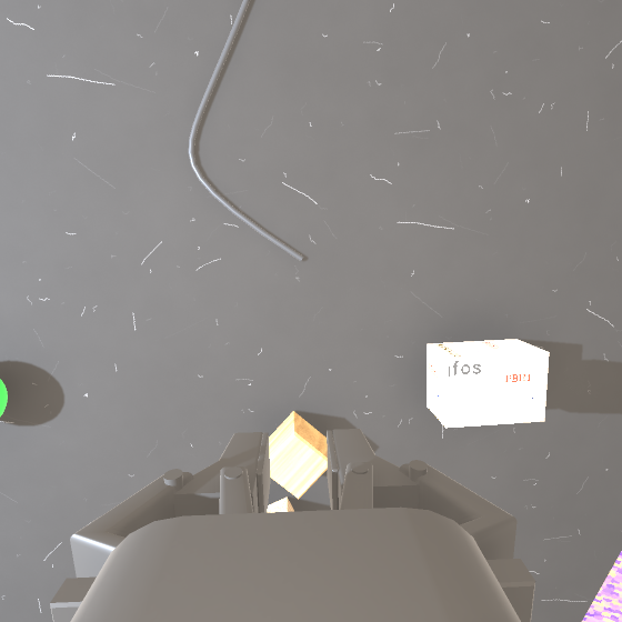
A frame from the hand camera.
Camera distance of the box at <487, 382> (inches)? 9.2 inches
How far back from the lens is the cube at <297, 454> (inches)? 9.3 inches
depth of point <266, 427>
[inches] 10.5 inches
